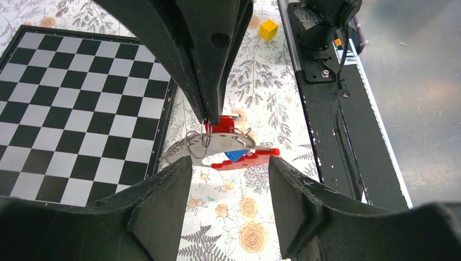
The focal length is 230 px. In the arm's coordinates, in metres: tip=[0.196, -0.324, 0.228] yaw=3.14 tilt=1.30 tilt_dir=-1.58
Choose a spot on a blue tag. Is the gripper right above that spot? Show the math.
Blue tag: pixel (236, 157)
Going straight down, the gripper lands at: (227, 205)
Gap right in the picture ≈ 0.006 m
Gap up in the picture ≈ 0.017 m
Picture right, in the arm's axes = (cos(yaw), sin(yaw)) = (cos(3.14), sin(3.14)) = (-1.000, 0.002)
Picture up, in the arm's axes = (-sin(yaw), cos(yaw)) = (-0.002, -1.000)
Move = gap right × picture right + gap up × picture up = 0.006 × (-1.000, 0.002) + 0.017 × (-0.002, -1.000) = (-0.006, -0.017) m
Target = tip + move = (0.196, -0.324) + (-0.006, -0.017) = (0.190, -0.341) m
Distance to move = √((-0.006)² + (-0.017)²) = 0.018 m
Lined up (within 0.02 m)? 0.018 < 0.02, so yes
